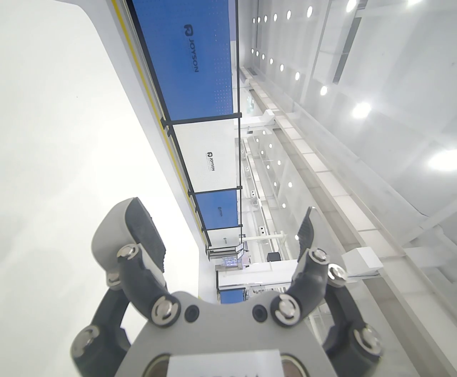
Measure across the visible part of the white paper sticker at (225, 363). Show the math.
True size ≈ 3.3 cm
Edge pixels: (169, 363), (281, 363)
Size in the image = 281 − 169 = 112 px
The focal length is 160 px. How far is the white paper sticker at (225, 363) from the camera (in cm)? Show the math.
Distance = focal length × true size / size in the image = 160 × 3.3 / 112 = 4.7 cm
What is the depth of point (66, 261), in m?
0.186
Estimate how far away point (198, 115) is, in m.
1.367
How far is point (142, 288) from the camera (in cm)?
6.7
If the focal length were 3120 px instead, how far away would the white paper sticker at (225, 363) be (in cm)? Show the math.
Distance = focal length × true size / size in the image = 3120 × 3.3 / 112 = 91.9 cm
